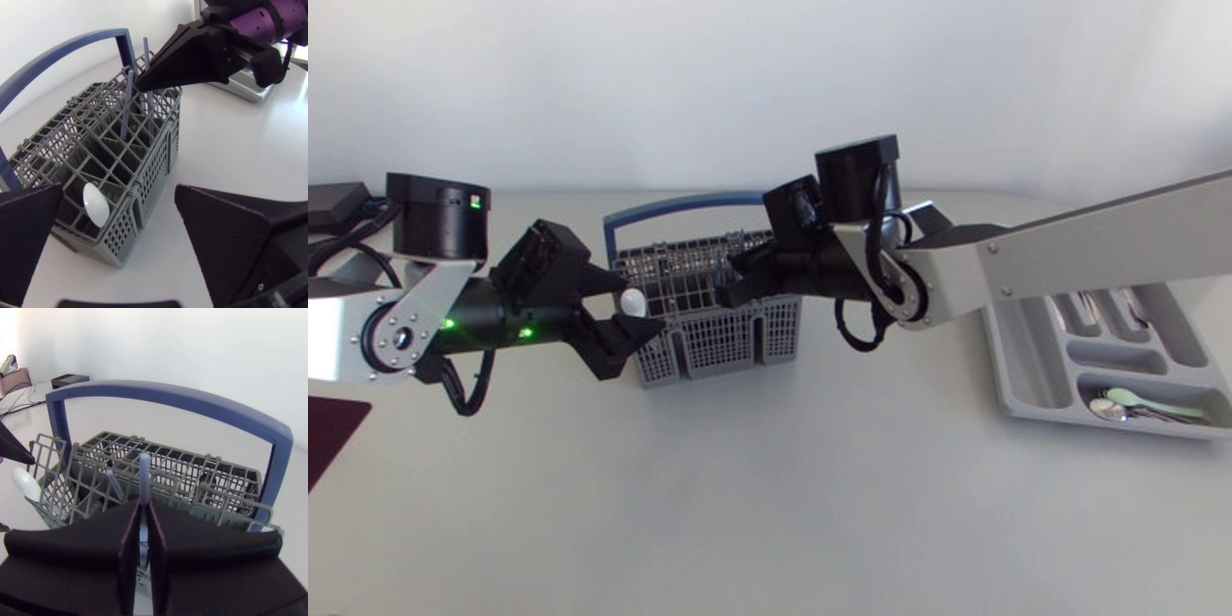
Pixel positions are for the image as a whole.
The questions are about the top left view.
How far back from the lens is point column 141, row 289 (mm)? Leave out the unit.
187

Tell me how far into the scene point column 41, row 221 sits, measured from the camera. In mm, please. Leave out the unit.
73

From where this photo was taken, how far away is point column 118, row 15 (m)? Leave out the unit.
0.653

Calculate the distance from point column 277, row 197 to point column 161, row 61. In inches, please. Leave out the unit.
10.3

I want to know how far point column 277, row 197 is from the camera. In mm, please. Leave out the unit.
256

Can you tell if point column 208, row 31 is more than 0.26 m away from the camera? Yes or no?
no

